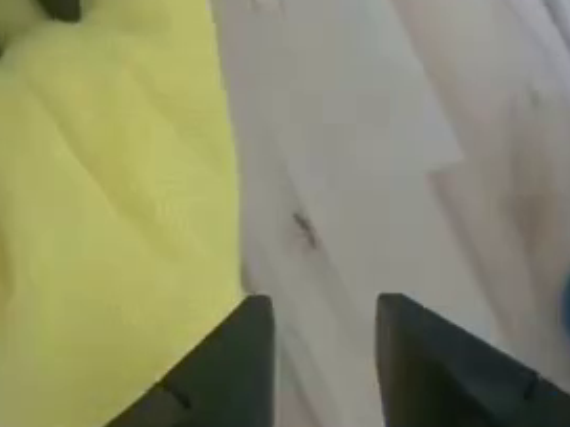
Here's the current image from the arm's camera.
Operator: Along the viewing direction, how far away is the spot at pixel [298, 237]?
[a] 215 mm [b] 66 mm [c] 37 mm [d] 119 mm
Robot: [a] 215 mm
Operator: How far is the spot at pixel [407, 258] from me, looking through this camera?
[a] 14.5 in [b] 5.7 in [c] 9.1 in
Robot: [c] 9.1 in
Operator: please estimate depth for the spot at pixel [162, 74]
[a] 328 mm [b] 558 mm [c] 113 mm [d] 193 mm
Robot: [d] 193 mm
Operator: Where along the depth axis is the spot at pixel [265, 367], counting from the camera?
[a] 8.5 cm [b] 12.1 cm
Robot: [a] 8.5 cm
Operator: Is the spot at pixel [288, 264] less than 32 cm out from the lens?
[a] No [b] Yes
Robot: [b] Yes
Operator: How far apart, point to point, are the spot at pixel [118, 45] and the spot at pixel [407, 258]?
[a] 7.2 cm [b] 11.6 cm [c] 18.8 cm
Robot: [b] 11.6 cm
